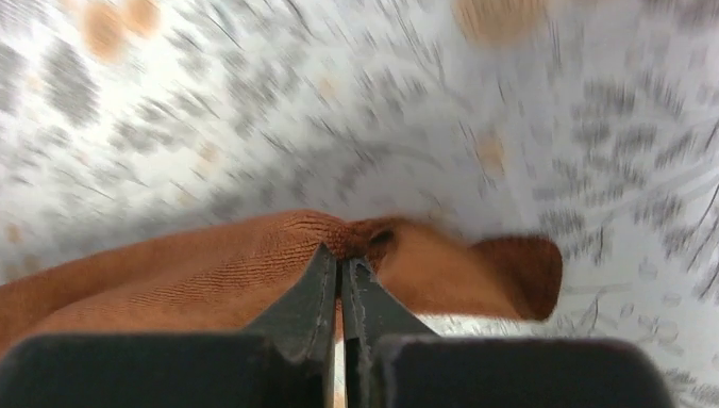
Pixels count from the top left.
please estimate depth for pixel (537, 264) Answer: The depth is 0.226 m.
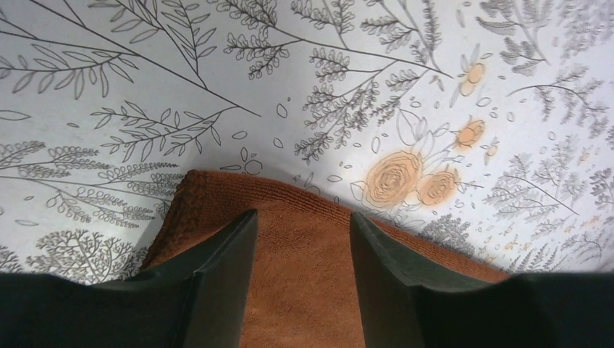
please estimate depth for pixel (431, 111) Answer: The depth is 0.166 m.
